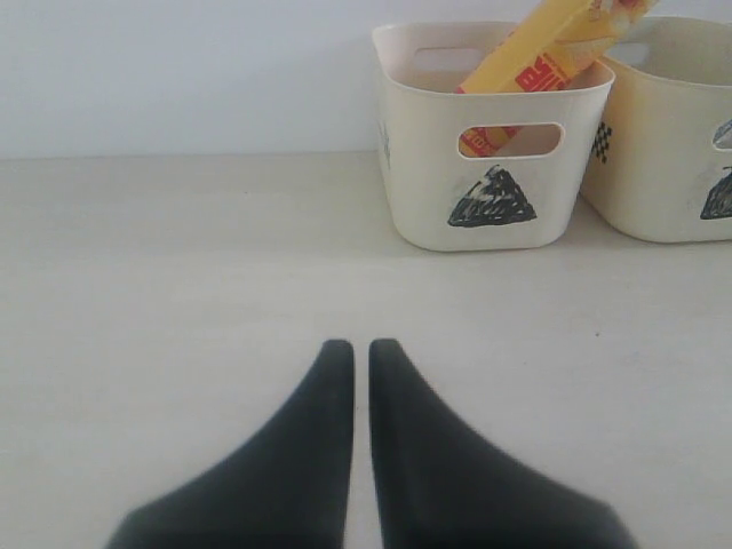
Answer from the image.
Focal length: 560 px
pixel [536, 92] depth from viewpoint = 17 inches
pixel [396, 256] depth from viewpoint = 19 inches
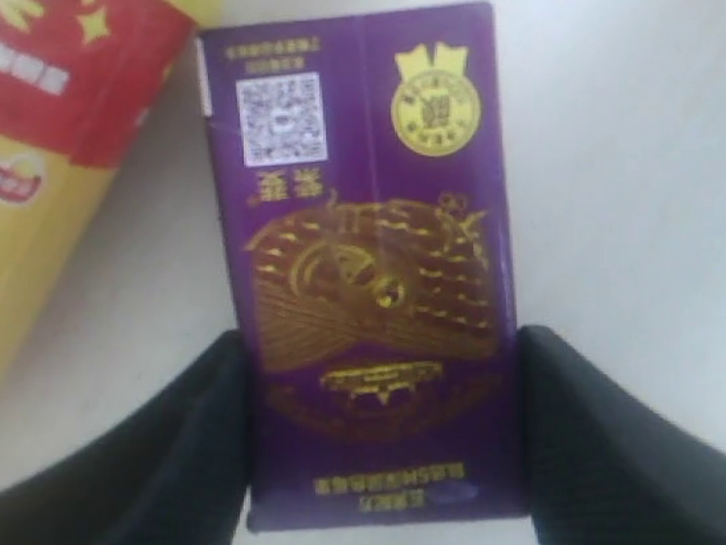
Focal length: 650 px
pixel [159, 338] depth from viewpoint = 6 inches
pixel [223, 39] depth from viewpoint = 4 inches
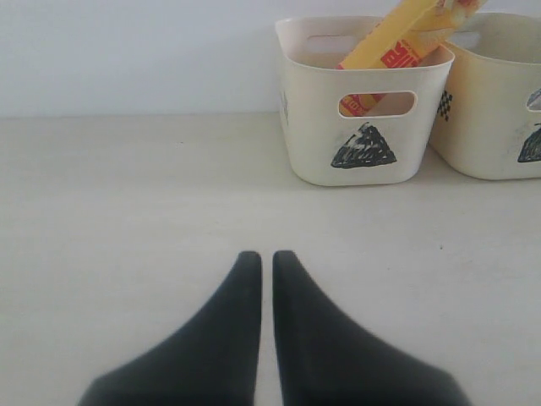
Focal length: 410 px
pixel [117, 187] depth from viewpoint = 19 inches
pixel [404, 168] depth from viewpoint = 18 inches
